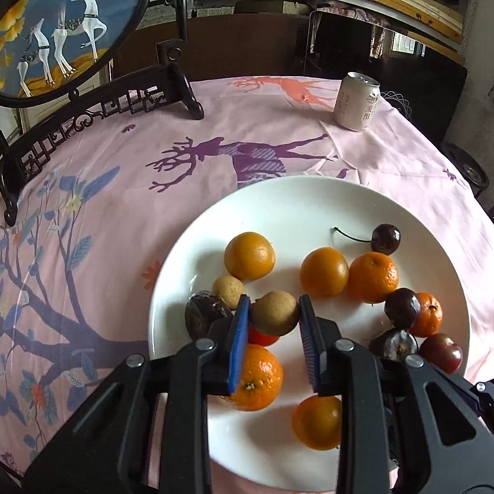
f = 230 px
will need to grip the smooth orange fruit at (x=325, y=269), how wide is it 3.5 centimeters
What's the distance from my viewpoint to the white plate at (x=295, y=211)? 21.0 centimeters
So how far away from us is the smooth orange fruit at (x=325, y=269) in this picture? 15.7 centimeters
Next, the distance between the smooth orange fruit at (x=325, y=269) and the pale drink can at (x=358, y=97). 28.4 centimeters
